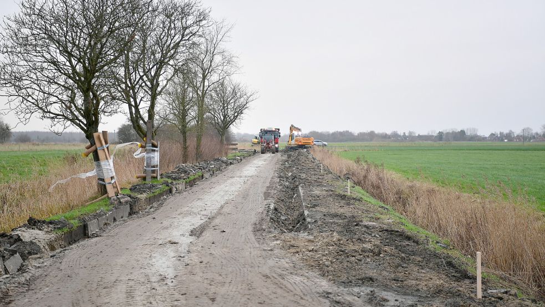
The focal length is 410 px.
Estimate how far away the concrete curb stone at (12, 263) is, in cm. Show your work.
Opposite edges: (5, 271), (23, 260)
True span ≈ 32.0 cm
Span in pixels = √((23 − 5)² + (271 − 260)²) = 21 px
Depth = focal length × true span / span in pixels = 410 × 32.0 / 21 = 624.8 cm
